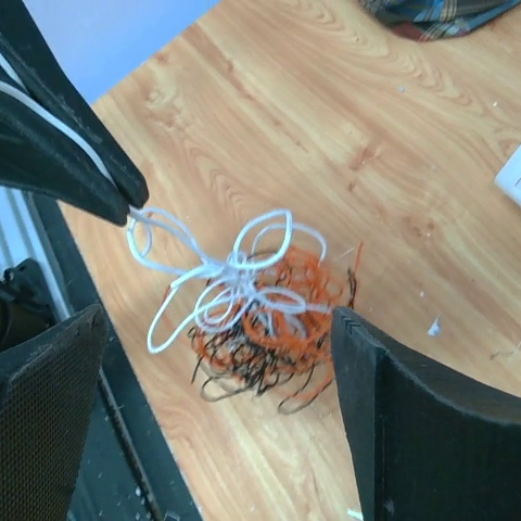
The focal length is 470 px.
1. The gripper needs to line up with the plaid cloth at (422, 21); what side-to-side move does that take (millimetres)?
183 mm to the right
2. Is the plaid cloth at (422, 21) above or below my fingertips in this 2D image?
above
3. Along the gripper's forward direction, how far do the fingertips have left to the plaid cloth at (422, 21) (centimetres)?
38.1 cm
